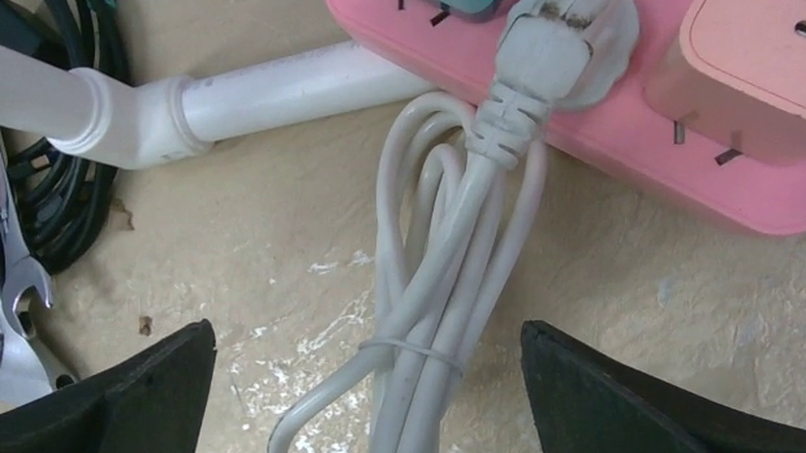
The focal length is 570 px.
In a sideways sweep starting at the far right edge of the camera view, does the gripper line up with the pink power strip @ x=768, y=199 before or after its current spot?

before

If arms enter from the left and right edges of the photo and the nearer arm always does the grasp, should the right arm take the pink power strip @ x=768, y=199?

yes

